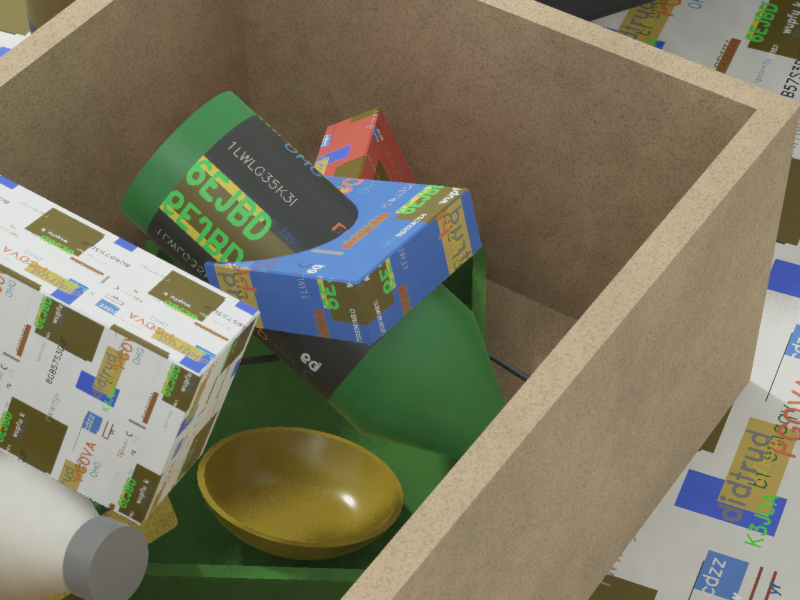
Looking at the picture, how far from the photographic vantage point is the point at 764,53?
3.657 ft

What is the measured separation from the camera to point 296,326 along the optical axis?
2.508 ft

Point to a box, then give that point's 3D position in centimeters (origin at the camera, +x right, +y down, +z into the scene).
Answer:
[361, 263], at (-1.5, -1.4, 74.7)

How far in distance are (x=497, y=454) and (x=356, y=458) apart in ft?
0.677

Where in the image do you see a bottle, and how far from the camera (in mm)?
[291,209], 771 mm

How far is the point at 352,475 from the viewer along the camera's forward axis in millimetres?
873

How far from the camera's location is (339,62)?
94.3cm

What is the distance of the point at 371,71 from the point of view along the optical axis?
0.934 m

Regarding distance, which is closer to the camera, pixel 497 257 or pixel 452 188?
pixel 452 188

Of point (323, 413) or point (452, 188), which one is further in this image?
point (323, 413)

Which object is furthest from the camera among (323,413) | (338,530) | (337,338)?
(323,413)

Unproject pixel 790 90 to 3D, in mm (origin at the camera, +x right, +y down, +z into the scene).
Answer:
(219, -118, 1091)

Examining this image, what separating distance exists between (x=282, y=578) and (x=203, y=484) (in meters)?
0.058

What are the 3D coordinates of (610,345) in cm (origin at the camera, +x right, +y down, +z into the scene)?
(7.8, 1.7, 72.2)

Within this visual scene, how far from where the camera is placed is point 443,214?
77.5cm

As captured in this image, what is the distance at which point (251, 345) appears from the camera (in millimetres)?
941

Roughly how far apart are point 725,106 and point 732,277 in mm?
73

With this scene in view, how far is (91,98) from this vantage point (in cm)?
88.0

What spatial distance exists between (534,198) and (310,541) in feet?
0.661
